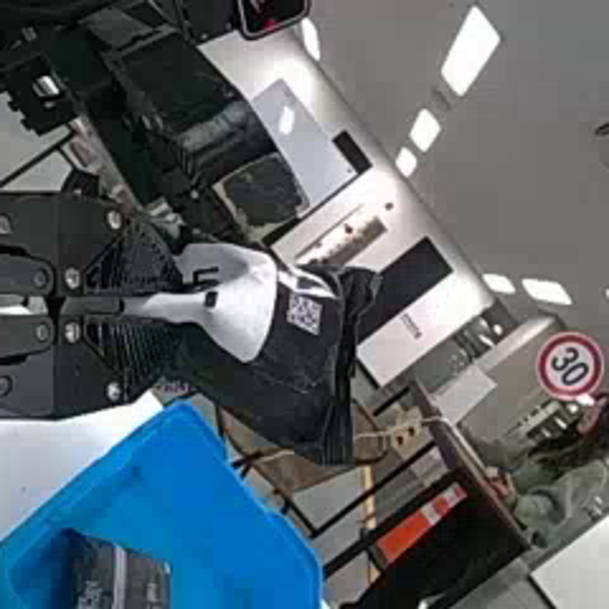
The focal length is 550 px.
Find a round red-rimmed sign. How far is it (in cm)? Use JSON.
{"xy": [572, 369], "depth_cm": 376.4}
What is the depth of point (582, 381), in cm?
375.1
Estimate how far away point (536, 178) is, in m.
4.490
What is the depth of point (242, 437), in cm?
182.0
